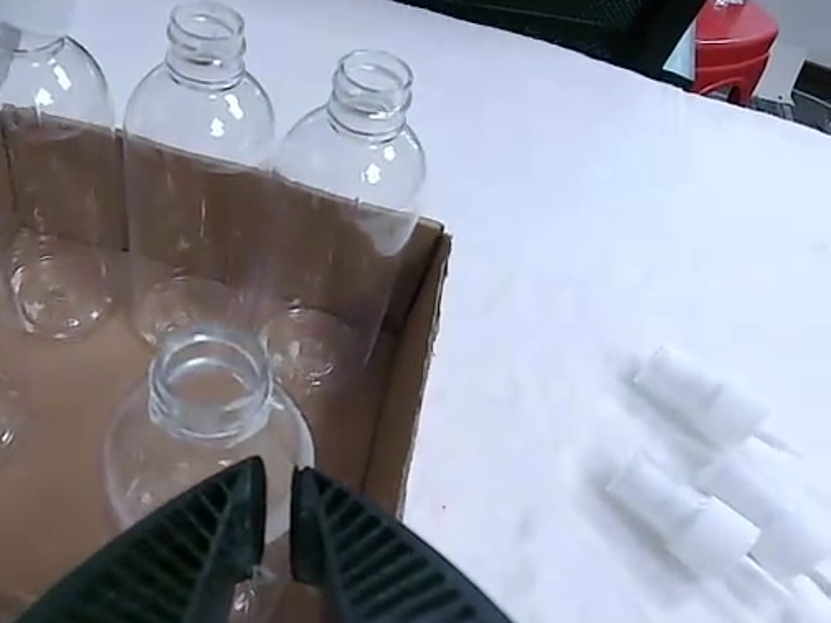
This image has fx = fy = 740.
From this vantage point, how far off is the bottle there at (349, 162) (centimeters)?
About 19.5 centimeters.
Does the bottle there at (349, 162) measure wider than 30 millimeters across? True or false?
True
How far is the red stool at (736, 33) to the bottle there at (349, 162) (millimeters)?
Close to 1317 millimeters.
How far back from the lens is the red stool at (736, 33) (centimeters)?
Around 121.4 centimeters.
